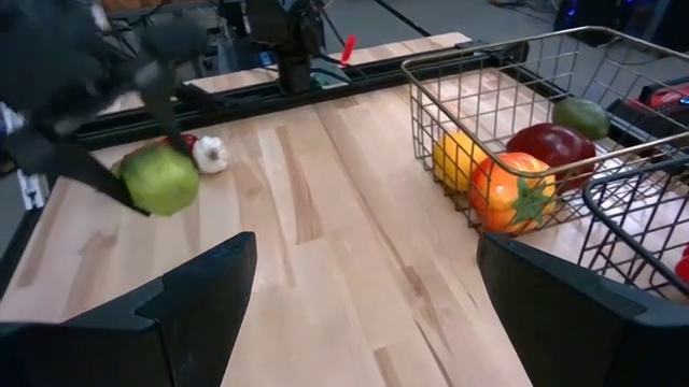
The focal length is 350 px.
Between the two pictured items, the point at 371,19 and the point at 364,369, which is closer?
the point at 364,369

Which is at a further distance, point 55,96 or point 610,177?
point 610,177

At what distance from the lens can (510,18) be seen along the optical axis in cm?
314.3

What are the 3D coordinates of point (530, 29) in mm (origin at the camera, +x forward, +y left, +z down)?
(2940, -1576, -1372)

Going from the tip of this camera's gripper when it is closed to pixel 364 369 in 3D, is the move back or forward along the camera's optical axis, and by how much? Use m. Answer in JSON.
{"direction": "forward", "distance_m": 0.161}

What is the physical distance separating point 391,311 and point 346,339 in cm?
4.6

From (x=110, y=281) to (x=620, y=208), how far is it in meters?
0.54

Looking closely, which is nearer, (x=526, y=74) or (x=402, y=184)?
(x=402, y=184)

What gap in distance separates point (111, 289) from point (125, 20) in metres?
1.37

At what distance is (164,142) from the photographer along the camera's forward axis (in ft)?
0.87

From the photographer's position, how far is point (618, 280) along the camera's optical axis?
1.021ft

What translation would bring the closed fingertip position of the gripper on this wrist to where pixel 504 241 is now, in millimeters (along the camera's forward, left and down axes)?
(-12, -34, -5)

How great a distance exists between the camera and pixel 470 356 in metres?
0.27

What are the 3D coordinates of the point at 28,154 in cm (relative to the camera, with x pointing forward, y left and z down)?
(21.7, 19.7, -2.3)

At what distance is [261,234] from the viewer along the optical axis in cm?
37.8

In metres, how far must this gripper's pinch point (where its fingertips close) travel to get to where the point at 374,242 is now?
0.26

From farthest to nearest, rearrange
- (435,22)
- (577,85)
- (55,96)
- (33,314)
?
(435,22), (577,85), (33,314), (55,96)

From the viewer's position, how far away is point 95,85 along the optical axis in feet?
0.71

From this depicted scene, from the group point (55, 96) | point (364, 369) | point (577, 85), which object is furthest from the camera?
point (577, 85)

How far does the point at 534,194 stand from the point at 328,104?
358mm

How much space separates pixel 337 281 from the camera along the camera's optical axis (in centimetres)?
33.0

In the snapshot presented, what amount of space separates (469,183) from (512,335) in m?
0.27

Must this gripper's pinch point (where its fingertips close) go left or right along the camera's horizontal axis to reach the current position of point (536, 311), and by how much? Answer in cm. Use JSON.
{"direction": "right", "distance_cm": 3.4}

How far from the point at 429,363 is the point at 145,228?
0.33 m

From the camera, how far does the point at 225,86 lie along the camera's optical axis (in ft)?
2.12

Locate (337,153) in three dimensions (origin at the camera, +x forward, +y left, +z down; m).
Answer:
(0.477, 0.008, -0.052)

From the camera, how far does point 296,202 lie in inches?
16.22
